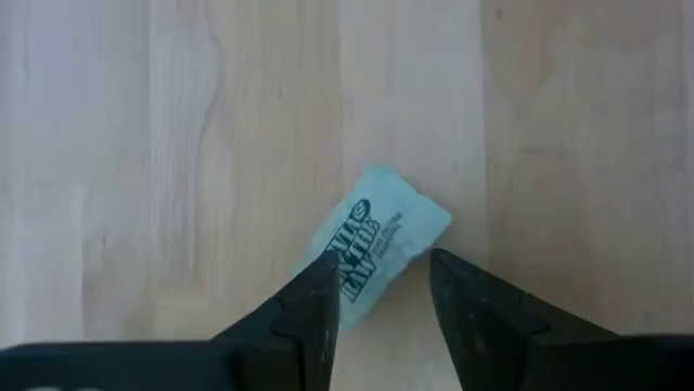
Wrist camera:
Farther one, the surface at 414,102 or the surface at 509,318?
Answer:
the surface at 414,102
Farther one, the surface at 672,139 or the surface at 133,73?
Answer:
the surface at 133,73
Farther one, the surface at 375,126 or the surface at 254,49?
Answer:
the surface at 254,49
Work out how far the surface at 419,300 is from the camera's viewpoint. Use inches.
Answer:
around 4.3 inches
